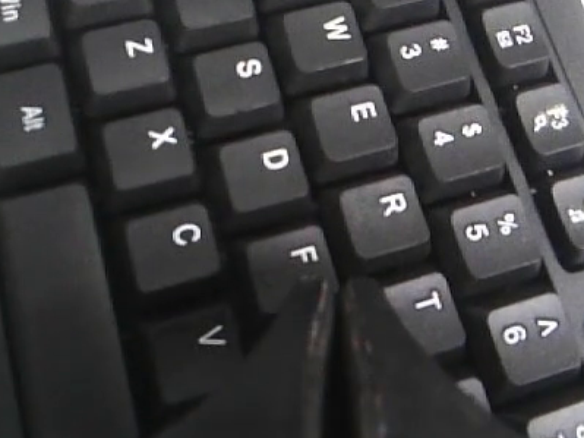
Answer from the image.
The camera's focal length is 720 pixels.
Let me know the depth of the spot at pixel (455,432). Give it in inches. about 2.8 in
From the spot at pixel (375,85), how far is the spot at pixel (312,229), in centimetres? about 3.2 cm
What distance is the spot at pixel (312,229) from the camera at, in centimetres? about 12.9 cm
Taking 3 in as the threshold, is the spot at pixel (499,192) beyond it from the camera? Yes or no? yes
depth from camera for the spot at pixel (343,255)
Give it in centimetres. about 13.0 cm
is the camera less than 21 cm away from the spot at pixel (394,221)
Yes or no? yes
